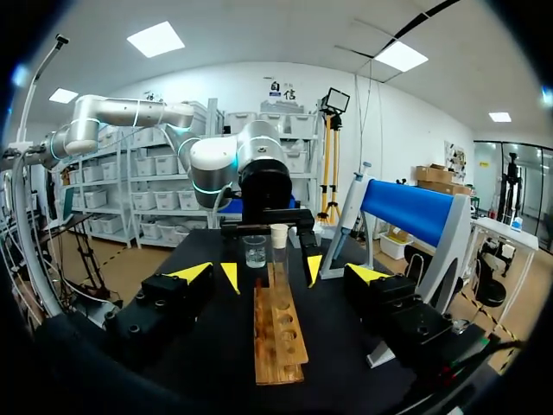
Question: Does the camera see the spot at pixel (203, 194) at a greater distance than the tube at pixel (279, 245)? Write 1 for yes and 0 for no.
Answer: 1

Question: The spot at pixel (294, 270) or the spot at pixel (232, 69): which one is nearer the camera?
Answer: the spot at pixel (294, 270)

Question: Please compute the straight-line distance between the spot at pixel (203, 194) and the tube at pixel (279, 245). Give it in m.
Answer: approximately 0.26 meters

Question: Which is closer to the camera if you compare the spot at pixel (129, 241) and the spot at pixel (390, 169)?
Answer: the spot at pixel (129, 241)

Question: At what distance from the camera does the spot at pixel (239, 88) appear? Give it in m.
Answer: approximately 2.15 meters

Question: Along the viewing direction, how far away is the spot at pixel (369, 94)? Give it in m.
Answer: approximately 2.32 meters

